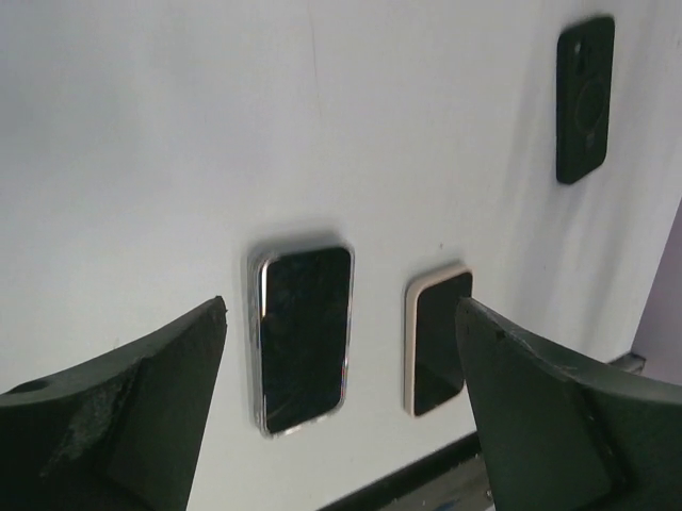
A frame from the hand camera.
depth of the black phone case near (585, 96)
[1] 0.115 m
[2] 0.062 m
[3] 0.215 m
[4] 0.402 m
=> 4
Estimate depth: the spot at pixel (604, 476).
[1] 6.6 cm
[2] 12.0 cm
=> 1
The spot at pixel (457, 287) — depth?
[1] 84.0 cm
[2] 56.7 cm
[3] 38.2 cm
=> 3
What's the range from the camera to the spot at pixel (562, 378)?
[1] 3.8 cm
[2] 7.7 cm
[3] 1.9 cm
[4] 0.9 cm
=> 2
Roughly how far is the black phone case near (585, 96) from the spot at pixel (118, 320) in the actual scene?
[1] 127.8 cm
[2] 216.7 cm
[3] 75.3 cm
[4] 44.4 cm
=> 4
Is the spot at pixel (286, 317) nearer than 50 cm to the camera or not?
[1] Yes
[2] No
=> 1
